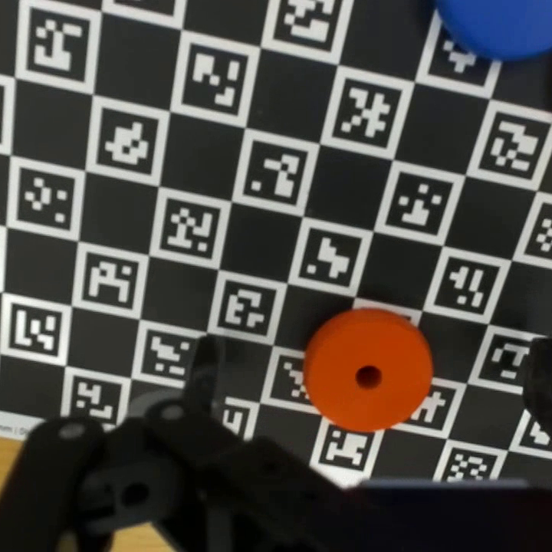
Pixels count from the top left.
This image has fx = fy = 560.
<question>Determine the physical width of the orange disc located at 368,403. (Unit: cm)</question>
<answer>Around 3.6 cm, I'd say.</answer>
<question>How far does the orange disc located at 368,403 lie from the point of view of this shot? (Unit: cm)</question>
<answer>Maybe 16.0 cm.</answer>
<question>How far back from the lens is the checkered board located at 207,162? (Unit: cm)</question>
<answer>I'd say 15.0 cm.</answer>
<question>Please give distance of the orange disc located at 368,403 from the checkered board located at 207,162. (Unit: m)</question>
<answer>Around 0.081 m, point to point.</answer>
